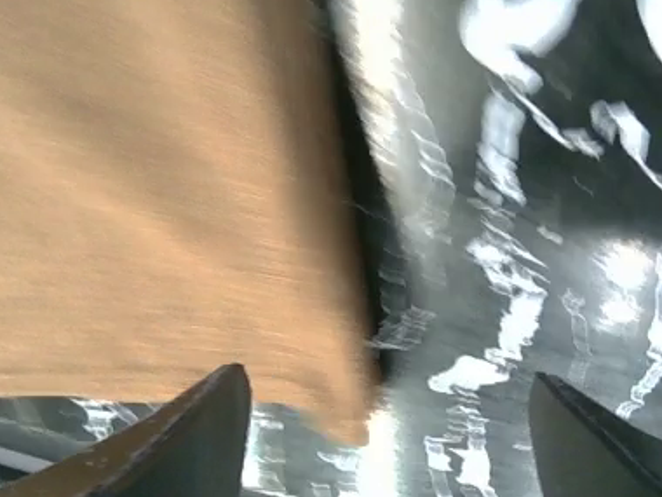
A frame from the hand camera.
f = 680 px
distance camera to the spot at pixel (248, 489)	0.278 m.
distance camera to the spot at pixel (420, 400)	0.224 m.
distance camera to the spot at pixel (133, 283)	0.248 m.
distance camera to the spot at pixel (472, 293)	0.201 m.
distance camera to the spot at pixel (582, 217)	0.179 m.
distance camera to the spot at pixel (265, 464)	0.268 m.
